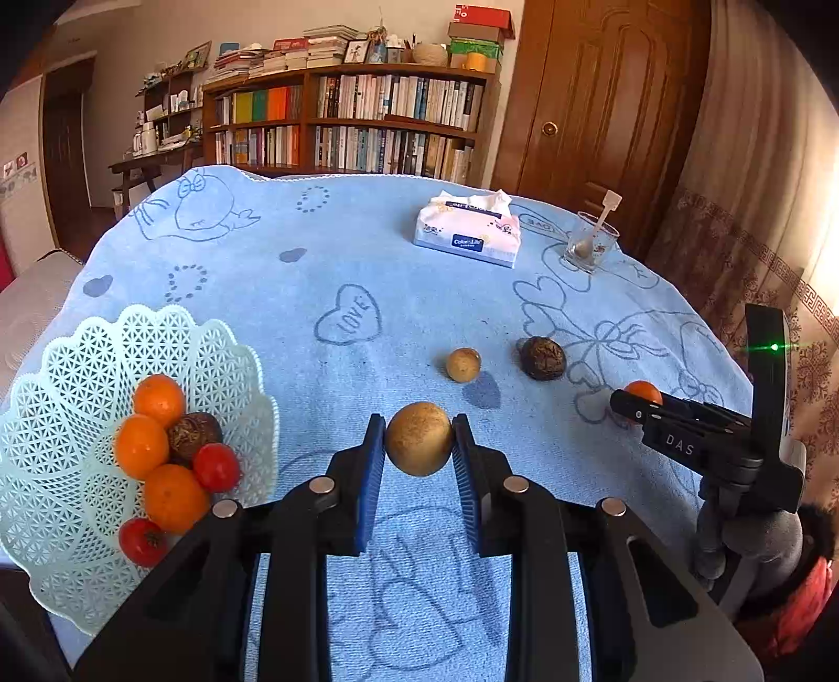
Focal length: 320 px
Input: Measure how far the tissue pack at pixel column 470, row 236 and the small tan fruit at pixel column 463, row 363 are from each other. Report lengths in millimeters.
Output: Straight line: 197 millimeters.
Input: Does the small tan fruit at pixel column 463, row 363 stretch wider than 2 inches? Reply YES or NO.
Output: NO
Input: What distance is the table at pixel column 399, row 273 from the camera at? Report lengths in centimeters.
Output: The camera is 33.4 centimeters from the table at pixel column 399, row 273.
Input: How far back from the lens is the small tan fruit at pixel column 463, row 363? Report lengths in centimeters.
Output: I'd estimate 23.1 centimeters.
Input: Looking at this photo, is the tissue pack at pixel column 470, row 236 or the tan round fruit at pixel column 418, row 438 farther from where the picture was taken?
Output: The tissue pack sits farther back.
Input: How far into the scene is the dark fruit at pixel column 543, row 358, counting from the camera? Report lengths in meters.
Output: Roughly 0.247 meters.
